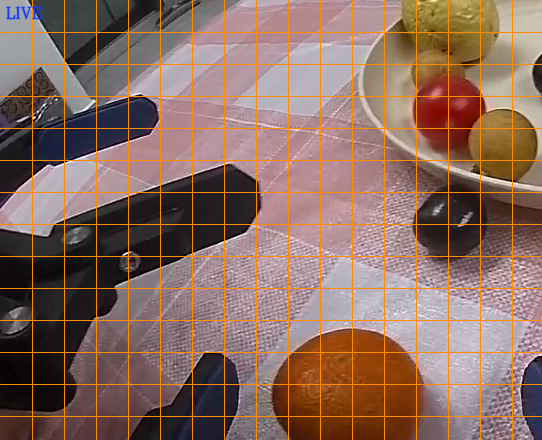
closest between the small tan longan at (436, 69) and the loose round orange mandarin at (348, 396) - The loose round orange mandarin.
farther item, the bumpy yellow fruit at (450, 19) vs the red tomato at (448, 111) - The bumpy yellow fruit.
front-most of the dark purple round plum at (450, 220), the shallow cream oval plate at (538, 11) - The dark purple round plum.
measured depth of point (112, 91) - 1.89 m.
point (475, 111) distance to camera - 0.17 m.
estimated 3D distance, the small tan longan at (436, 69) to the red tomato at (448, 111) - 0.04 m.
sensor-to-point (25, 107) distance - 1.41 m.
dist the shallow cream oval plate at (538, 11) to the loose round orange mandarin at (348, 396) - 0.25 m.
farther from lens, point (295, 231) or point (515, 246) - Point (295, 231).
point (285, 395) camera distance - 0.12 m.
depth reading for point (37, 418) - 0.20 m.
